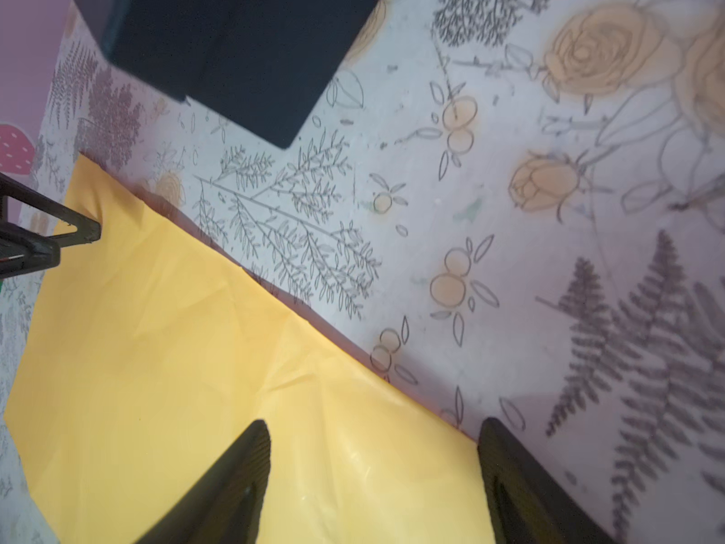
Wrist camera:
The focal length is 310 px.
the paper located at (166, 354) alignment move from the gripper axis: Left: 13.5 cm, down: 4.7 cm.
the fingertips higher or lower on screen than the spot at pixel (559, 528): Higher.
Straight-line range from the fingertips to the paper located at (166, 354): 16.8 cm.
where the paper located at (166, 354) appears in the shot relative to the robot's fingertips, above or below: Above.
